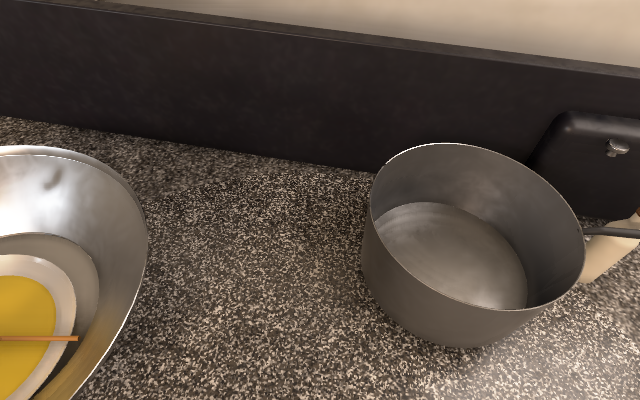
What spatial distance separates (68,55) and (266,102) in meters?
0.56

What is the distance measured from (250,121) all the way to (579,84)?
2.712ft

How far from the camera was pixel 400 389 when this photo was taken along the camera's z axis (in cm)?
74.2

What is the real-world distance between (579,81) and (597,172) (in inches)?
9.85

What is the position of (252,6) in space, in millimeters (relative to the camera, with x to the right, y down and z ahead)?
(-245, -703, 1325)

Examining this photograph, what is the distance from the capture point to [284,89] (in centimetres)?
96.7

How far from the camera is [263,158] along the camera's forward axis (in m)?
1.17

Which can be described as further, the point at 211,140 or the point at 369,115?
the point at 211,140

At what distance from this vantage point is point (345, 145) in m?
1.07

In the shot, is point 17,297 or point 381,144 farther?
point 381,144

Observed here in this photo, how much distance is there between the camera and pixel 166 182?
108.1cm

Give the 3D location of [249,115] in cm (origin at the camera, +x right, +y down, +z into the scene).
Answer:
(-20.3, -24.4, 105.3)

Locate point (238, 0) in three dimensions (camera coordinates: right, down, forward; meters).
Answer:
(-0.294, -0.721, 1.318)

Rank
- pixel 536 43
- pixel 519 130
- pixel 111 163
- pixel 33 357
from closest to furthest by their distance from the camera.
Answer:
1. pixel 33 357
2. pixel 519 130
3. pixel 111 163
4. pixel 536 43

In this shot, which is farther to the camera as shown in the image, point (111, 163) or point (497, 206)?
point (111, 163)

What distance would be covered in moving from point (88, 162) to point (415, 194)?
861mm

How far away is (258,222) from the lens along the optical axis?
1.00 m

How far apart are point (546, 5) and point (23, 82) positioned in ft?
5.40

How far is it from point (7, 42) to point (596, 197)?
5.457ft

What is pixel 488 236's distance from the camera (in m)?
1.00

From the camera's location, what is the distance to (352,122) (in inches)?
39.70

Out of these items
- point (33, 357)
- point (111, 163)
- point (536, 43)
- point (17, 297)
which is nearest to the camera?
point (33, 357)

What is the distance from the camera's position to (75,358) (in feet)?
2.32
